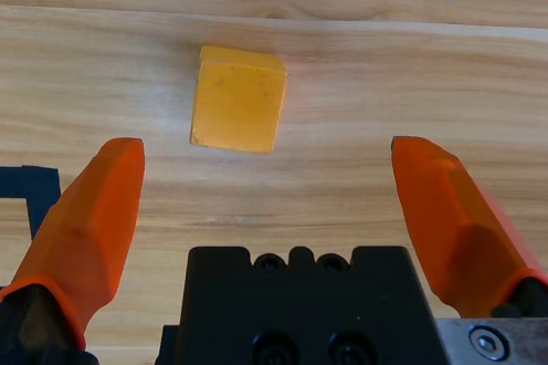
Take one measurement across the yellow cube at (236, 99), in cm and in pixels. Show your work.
Real size ~ 3.9 cm
Edge pixels: (195, 94), (281, 106)
Size in the image = sqrt((281 - 195)**2 + (106 - 94)**2) = 87 px
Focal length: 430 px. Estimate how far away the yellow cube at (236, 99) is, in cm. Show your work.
Distance = focal length * real size / size in the image = 430 * 3.9 / 87 = 19.3 cm
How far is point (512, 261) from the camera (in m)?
0.09
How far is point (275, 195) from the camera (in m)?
0.25
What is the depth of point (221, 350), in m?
0.06
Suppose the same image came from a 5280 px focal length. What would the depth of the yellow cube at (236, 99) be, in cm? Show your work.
Distance = focal length * real size / size in the image = 5280 * 3.9 / 87 = 236.7 cm
